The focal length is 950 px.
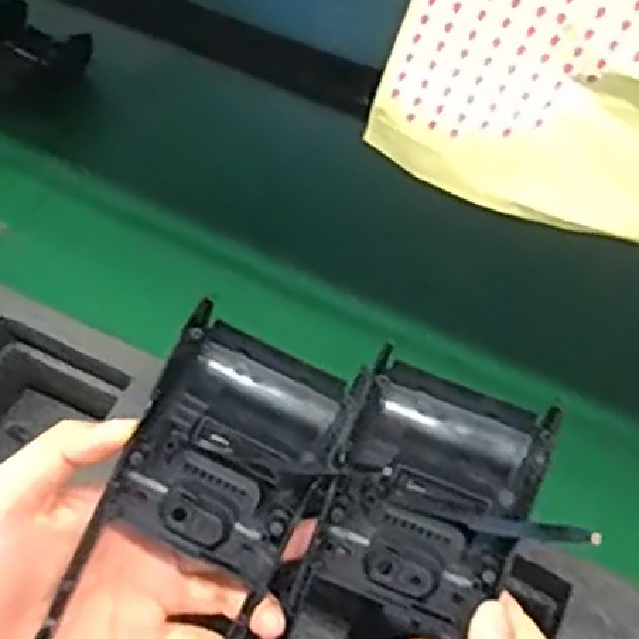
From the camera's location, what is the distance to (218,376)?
1.318ft

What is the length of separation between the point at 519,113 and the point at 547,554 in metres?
0.230

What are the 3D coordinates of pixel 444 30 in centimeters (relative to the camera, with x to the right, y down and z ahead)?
(3.7, -8.6, 28.1)

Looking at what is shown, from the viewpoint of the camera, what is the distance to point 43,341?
49.9 cm

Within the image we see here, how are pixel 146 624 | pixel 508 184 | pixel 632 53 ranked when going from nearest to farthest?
pixel 632 53 < pixel 508 184 < pixel 146 624

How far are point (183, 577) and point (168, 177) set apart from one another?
425mm

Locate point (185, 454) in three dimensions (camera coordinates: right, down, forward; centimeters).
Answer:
(-5.3, 5.3, 37.1)

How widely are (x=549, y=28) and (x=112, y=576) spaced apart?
0.854ft

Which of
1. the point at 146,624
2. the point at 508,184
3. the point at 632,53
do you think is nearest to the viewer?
the point at 632,53

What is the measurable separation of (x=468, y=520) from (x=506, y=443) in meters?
0.049

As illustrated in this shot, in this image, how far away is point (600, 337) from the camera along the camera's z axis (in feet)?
2.557

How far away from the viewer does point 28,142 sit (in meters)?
0.683

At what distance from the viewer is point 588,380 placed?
2.580 ft

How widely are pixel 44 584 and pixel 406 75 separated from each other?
233 mm

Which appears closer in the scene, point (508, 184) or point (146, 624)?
point (508, 184)

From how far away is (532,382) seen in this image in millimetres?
656

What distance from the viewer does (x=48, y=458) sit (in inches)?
13.87

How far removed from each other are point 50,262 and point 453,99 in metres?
0.415

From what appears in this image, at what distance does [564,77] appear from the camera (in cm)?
28.4

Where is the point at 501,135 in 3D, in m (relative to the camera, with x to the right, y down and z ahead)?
(0.058, -0.059, 0.304)

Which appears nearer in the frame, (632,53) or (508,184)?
(632,53)

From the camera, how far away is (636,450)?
0.618m
